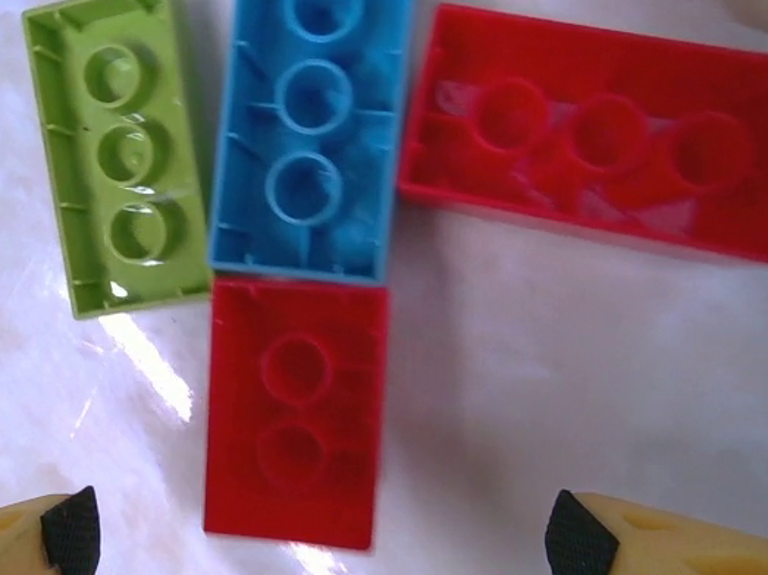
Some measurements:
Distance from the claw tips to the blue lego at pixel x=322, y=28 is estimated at 0.089 m.
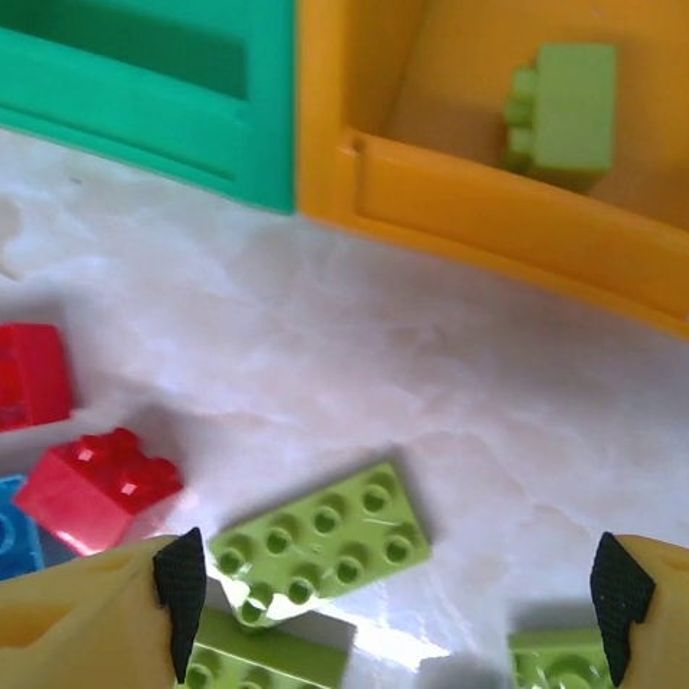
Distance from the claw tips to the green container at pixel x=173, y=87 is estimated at 0.122 m.
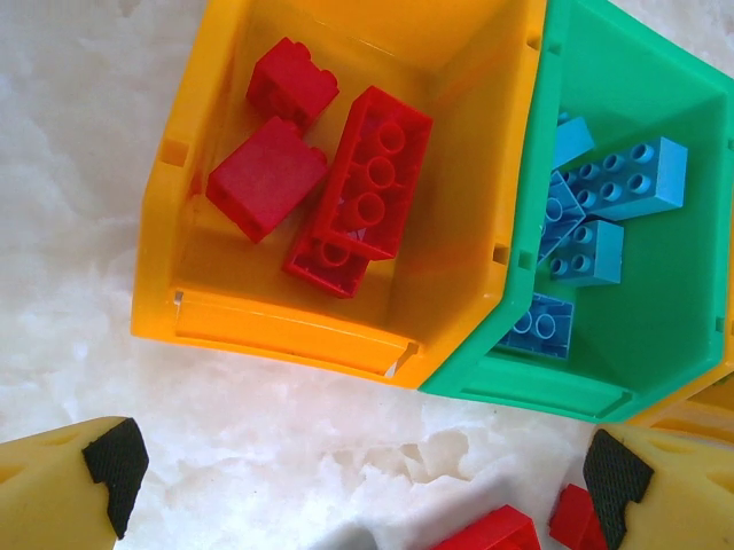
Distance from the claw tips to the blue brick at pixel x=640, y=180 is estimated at 0.207 m.
